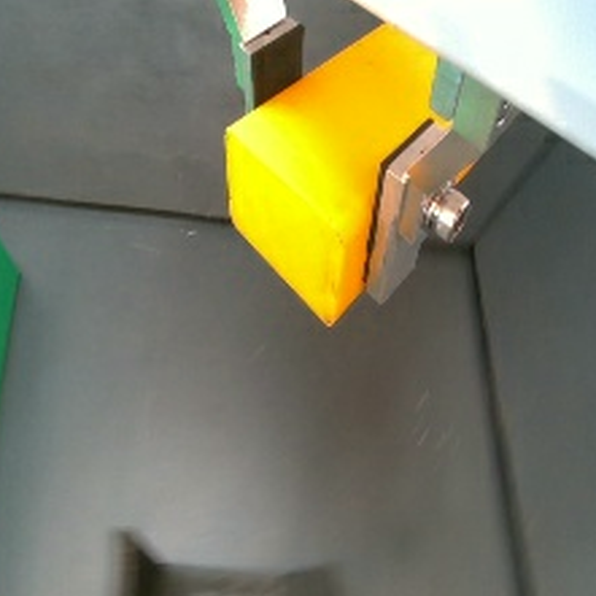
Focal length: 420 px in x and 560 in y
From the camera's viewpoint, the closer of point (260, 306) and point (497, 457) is point (497, 457).
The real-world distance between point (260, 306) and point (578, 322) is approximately 226mm.
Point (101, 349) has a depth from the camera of 317mm.
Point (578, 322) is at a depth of 280mm.
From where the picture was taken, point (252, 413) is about 299mm away.
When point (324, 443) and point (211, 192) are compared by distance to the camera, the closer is point (324, 443).
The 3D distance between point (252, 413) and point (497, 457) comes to 173mm.
